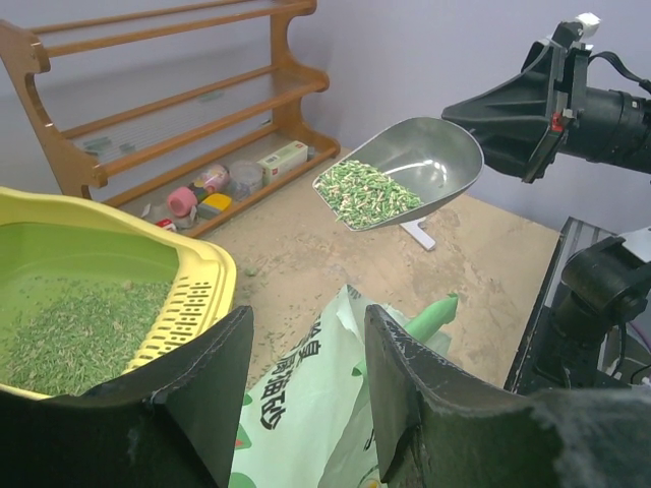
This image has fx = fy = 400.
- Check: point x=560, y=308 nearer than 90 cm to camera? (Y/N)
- Y.
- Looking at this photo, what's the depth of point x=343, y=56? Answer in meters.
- 0.842 m.
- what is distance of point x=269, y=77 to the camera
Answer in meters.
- 0.831 m.
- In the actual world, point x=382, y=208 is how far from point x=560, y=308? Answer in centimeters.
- 40.6 cm.
